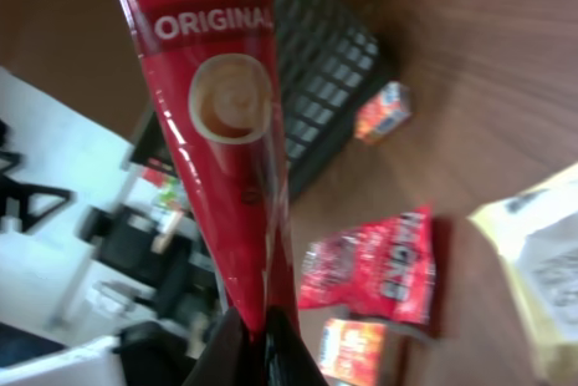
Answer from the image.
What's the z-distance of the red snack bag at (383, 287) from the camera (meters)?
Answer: Close to 0.351 m.
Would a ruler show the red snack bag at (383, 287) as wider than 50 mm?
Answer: yes
